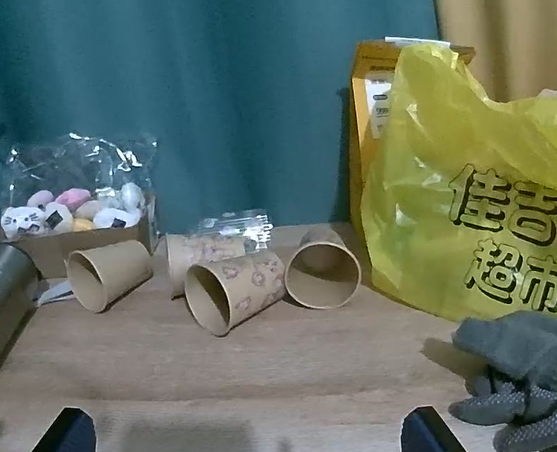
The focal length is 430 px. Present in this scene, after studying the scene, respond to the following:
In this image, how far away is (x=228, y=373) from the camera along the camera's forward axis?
350mm

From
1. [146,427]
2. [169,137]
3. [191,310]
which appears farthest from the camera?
[169,137]

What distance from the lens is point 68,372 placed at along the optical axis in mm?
357

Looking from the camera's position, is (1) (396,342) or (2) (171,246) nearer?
(1) (396,342)

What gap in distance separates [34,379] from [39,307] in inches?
5.73

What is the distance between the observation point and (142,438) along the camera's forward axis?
0.284 metres

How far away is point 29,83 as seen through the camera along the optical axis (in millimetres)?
528

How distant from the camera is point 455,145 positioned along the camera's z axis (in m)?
0.382

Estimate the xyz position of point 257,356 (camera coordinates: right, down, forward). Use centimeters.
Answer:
(-1.8, 11.4, 37.0)

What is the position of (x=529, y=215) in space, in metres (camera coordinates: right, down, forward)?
(0.230, -0.017, 0.353)

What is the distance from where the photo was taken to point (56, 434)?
8.3 centimetres

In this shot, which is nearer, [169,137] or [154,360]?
[154,360]

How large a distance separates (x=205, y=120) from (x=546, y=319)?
492 mm

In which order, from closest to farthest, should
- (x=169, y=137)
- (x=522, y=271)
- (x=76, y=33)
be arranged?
(x=522, y=271), (x=76, y=33), (x=169, y=137)

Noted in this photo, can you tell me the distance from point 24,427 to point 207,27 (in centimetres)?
51.4

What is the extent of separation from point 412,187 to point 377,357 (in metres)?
0.169

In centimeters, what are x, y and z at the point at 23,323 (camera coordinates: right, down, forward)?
(-29.9, 10.6, 43.9)

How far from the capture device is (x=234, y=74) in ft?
1.830

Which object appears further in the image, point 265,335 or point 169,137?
point 169,137

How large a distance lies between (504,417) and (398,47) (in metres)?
0.373

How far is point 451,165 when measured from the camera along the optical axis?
395 mm

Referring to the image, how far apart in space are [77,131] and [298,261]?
367mm

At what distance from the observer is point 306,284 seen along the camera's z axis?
0.454 metres
